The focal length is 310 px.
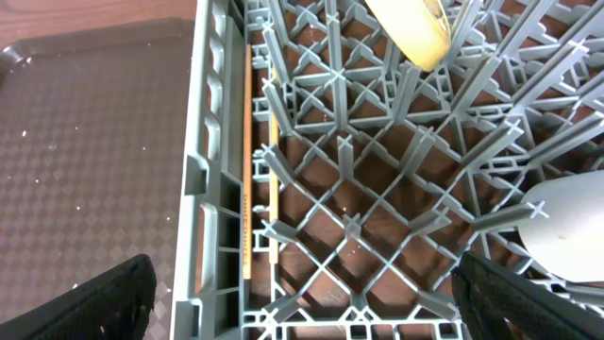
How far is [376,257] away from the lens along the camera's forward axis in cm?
26.2

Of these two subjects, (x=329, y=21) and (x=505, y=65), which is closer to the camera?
(x=329, y=21)

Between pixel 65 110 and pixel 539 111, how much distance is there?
51.2cm

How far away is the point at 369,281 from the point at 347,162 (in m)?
0.10

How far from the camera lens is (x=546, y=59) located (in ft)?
0.94

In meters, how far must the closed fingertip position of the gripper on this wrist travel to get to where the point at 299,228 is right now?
0.18

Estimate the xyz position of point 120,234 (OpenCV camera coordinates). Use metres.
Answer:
(-0.182, 0.067, 0.310)

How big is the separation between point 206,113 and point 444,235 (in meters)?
0.22

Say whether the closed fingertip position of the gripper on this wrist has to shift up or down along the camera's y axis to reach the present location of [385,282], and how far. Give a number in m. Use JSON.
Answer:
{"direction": "down", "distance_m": 0.061}

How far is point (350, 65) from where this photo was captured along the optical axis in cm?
31.2

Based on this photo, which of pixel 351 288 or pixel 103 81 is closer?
pixel 351 288

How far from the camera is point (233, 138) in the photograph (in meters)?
0.28

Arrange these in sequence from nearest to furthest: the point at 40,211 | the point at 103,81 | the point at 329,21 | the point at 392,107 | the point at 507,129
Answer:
the point at 507,129 < the point at 329,21 < the point at 392,107 < the point at 40,211 < the point at 103,81

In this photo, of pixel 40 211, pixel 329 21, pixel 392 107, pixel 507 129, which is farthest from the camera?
pixel 40 211

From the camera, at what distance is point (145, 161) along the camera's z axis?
0.33 metres

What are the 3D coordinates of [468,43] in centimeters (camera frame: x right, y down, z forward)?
(16.8, -12.3, 30.1)

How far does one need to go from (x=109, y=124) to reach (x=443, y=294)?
0.38 meters

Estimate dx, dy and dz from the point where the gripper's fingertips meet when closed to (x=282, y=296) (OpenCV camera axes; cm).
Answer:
(-1.4, 7.3, 16.3)

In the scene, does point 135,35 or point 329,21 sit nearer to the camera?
point 329,21

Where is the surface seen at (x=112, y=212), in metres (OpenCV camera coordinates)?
(-0.195, 0.047, 0.319)

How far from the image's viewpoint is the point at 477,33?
29.0 cm

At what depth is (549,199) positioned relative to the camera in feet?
0.70

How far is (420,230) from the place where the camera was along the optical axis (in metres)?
0.25

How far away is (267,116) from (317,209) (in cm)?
10.6

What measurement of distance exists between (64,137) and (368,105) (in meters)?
0.35

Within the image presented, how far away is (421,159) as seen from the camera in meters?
0.23

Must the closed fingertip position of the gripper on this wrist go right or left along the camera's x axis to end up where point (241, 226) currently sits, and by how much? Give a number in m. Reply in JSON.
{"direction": "left", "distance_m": 0.051}
